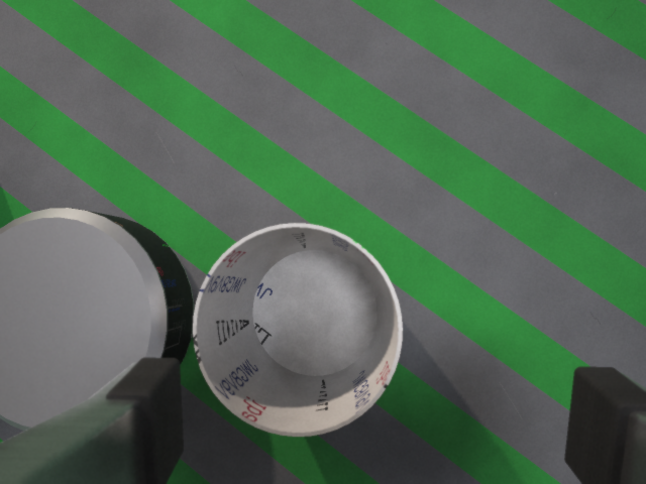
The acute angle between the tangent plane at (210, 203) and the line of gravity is 90 deg.
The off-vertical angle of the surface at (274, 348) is 90 deg.
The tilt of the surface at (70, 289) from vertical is 90 deg.
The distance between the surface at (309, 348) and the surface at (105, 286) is 8.1 cm.
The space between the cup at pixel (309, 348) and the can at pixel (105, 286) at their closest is 2.0 cm.
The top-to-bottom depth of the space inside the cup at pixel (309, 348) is 5.0 cm.
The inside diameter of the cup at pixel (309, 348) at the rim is 6.2 cm.
